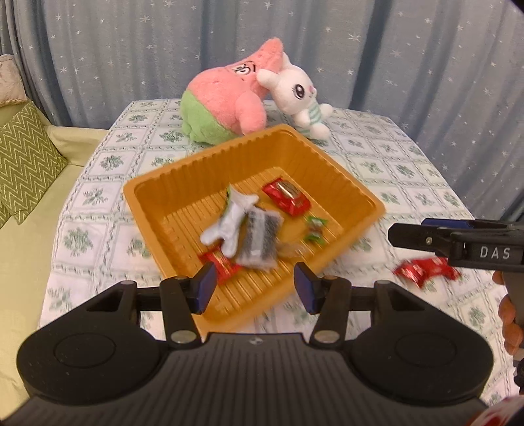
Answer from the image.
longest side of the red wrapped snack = 6 centimeters
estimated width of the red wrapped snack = 4 centimeters
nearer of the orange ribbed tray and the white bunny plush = The orange ribbed tray
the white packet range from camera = 30 centimeters
